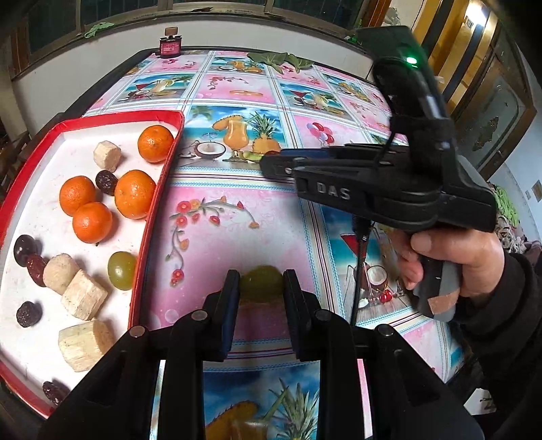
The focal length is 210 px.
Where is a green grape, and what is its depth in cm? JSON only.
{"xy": [261, 283], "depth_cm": 11.1}
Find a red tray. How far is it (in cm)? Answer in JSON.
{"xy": [159, 190], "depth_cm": 13.8}
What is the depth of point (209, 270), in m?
0.14
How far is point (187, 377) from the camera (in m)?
0.04
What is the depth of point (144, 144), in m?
0.16
